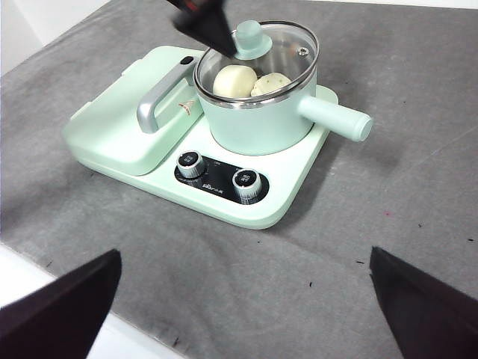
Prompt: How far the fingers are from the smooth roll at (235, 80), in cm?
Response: 34.7

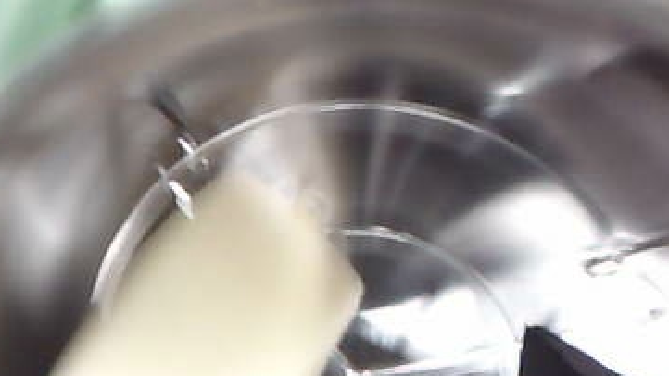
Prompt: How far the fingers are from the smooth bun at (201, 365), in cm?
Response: 1.2

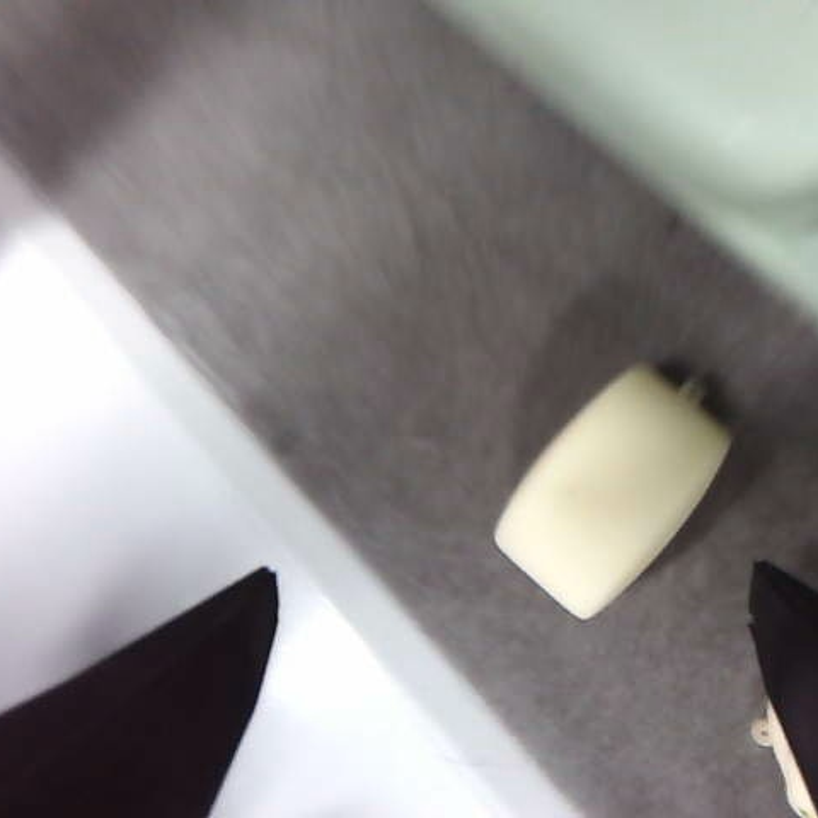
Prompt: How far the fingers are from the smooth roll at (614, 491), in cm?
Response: 5.8

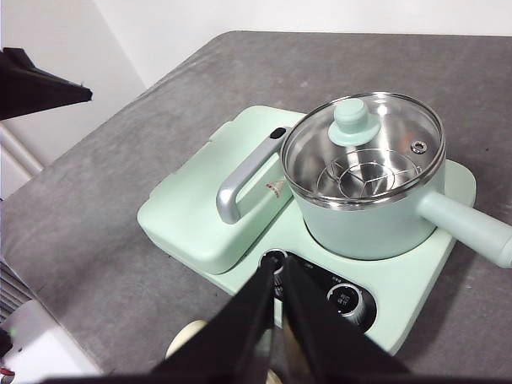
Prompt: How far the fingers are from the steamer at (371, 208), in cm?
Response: 21.8

